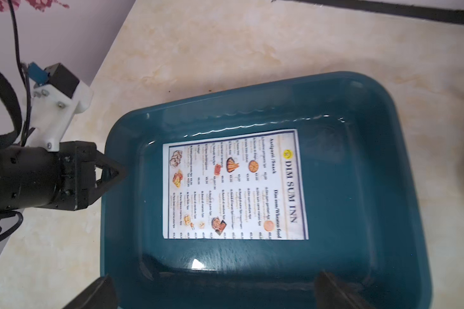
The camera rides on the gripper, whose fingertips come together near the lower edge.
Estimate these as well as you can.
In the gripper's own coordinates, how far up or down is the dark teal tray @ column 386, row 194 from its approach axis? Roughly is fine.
down by 2 in
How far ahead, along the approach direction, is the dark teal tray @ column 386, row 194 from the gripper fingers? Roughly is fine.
6 in
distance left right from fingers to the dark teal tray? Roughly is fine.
right by 8 in
